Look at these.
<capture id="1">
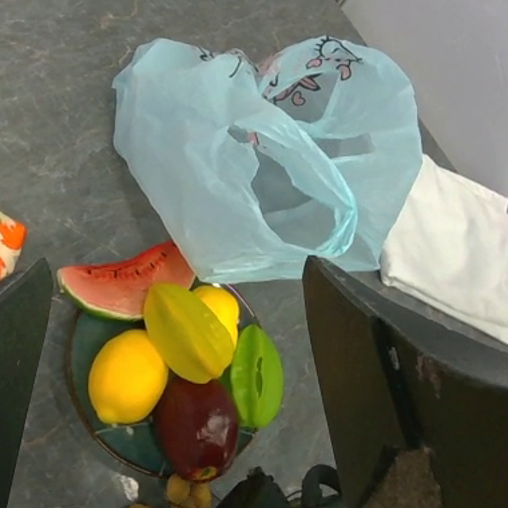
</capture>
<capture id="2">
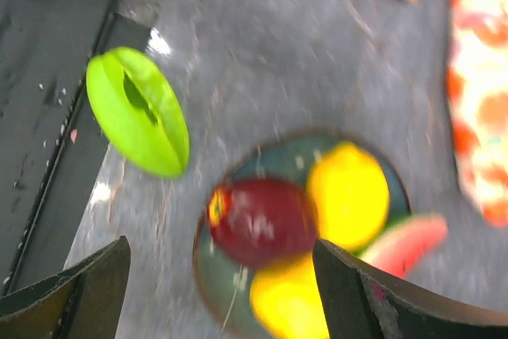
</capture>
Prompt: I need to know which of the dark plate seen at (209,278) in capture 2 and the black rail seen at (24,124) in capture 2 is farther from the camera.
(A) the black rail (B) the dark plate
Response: B

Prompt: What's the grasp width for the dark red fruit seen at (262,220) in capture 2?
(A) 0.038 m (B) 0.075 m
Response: B

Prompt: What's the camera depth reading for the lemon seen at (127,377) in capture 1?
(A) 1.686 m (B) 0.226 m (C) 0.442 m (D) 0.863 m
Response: C

